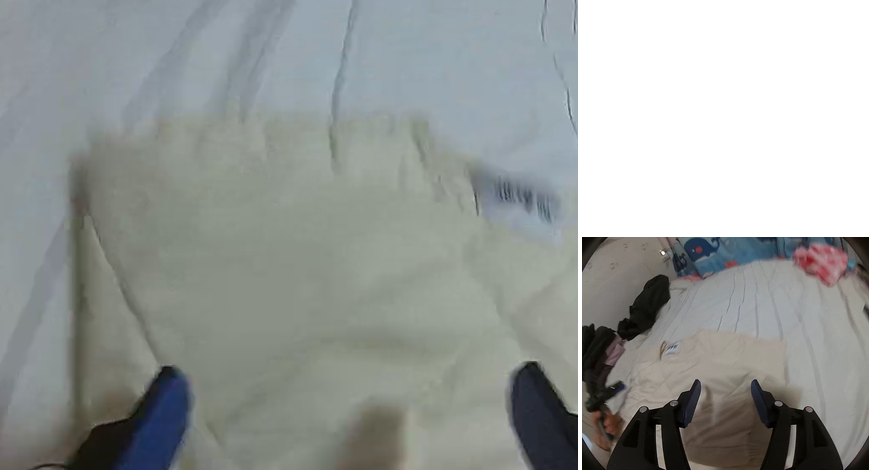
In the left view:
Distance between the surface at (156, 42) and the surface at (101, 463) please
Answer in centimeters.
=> 27.6 centimeters
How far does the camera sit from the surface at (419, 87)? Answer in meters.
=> 0.377 meters
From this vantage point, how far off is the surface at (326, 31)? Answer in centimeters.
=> 37.2 centimeters
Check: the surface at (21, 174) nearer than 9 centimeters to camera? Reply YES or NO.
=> NO
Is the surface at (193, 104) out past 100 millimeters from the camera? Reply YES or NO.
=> YES
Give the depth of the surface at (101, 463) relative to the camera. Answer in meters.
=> 0.076 meters
